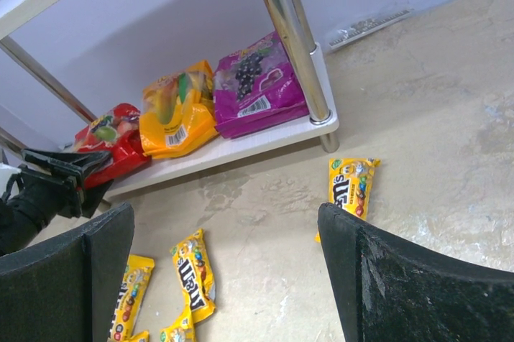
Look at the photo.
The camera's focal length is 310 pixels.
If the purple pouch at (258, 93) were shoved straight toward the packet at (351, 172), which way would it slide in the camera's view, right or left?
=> right
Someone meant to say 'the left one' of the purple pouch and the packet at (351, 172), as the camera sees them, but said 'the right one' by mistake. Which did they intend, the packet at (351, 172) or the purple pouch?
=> the purple pouch
